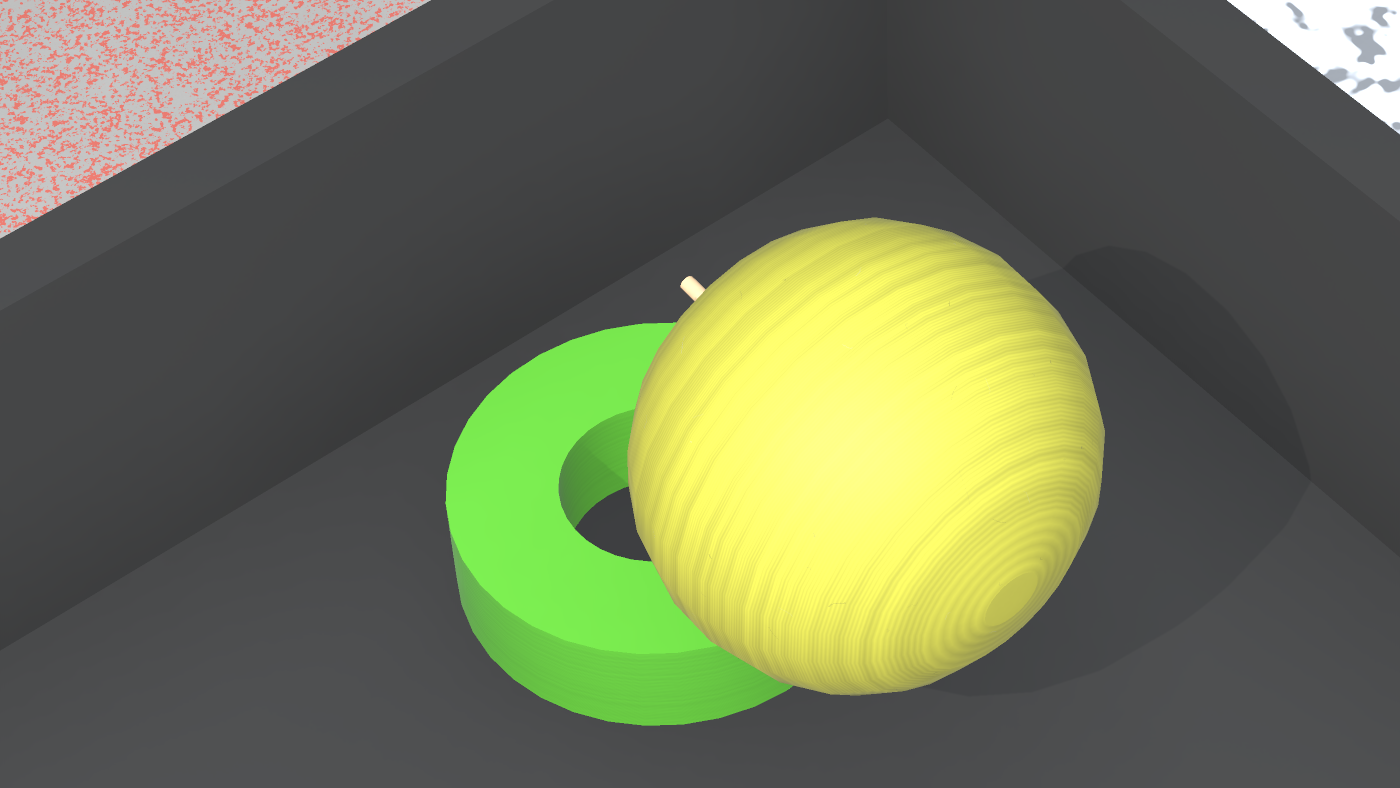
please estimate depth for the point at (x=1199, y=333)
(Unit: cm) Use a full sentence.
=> From the lens, the point at (x=1199, y=333) is about 64.3 centimeters away.
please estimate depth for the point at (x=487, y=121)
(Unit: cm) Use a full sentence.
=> Measured from the camera, the point at (x=487, y=121) is 62.4 centimeters away.
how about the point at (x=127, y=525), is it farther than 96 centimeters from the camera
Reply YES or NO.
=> NO
